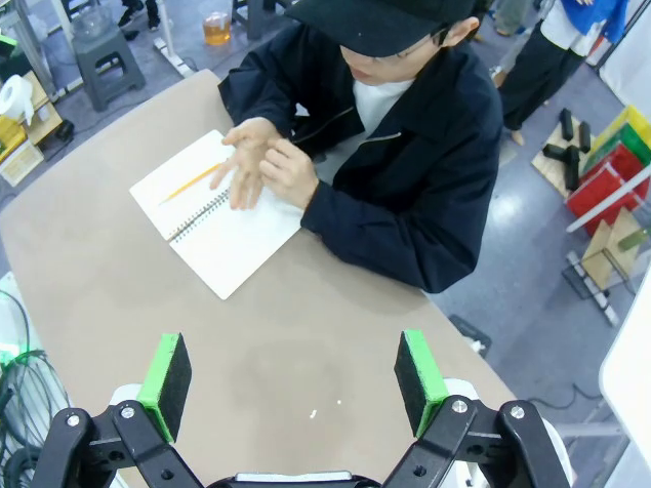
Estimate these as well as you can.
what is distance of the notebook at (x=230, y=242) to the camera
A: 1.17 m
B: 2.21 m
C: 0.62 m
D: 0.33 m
C
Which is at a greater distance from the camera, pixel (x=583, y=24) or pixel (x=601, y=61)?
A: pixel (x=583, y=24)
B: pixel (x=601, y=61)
B
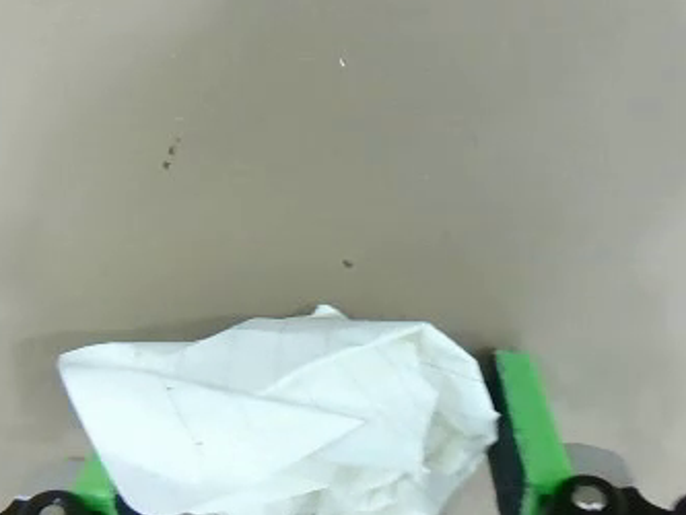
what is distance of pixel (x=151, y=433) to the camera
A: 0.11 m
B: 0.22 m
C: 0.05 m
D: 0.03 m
A
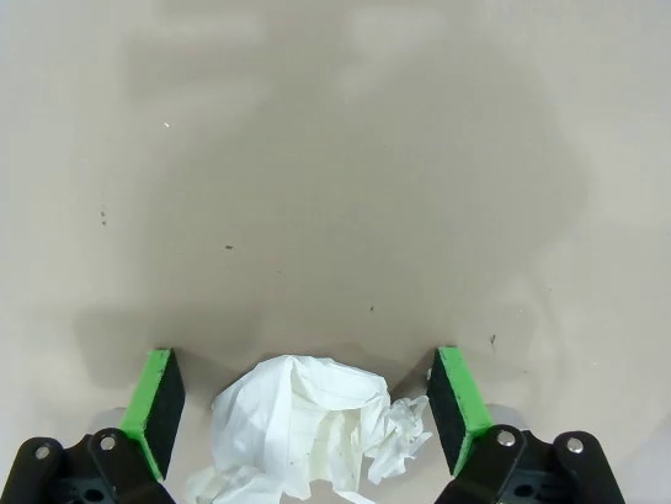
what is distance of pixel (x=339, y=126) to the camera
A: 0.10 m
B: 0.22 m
A
